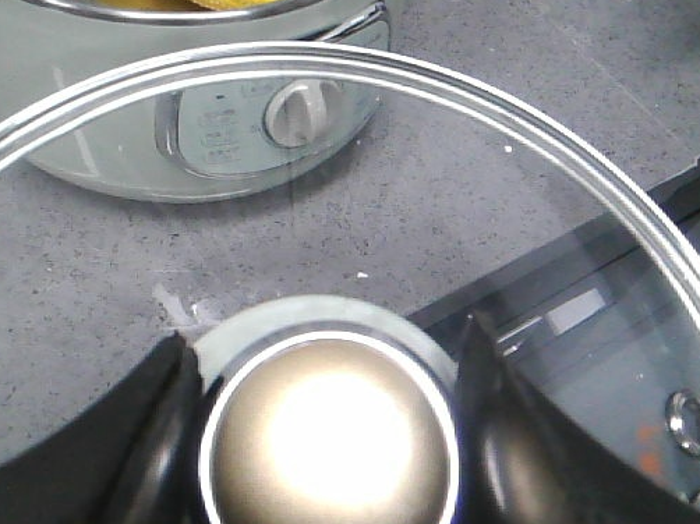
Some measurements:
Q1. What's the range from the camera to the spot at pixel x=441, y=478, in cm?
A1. 11 cm.

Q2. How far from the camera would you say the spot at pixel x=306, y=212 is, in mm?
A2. 385 mm.

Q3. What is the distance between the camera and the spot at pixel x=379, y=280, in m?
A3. 0.37 m.

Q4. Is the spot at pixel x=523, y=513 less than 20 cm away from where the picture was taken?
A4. Yes.

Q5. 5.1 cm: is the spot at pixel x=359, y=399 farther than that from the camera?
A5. Yes.

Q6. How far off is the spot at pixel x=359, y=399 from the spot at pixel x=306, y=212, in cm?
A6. 28 cm.

